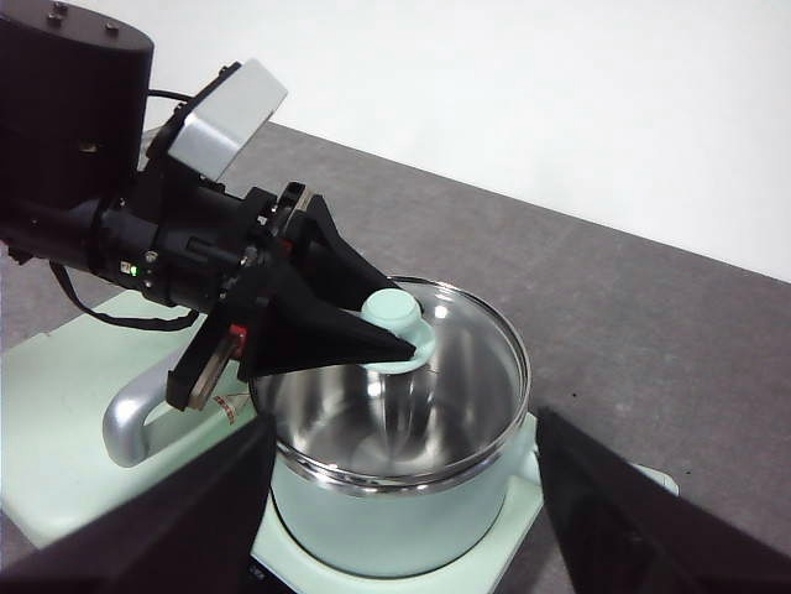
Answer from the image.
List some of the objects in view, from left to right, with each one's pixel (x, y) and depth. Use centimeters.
mint green toy stove: [59, 474], 31.6 cm
mint green pot: [407, 558], 29.9 cm

